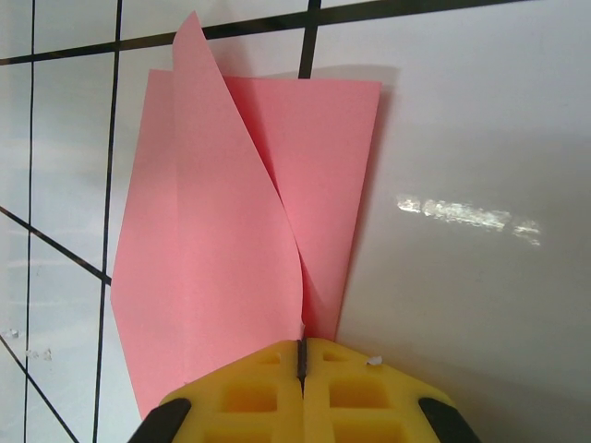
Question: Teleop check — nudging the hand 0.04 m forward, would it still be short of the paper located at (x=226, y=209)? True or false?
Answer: False.

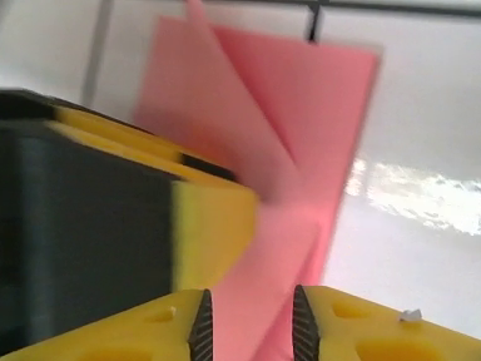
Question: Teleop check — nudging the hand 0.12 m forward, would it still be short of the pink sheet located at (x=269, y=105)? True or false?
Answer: False.

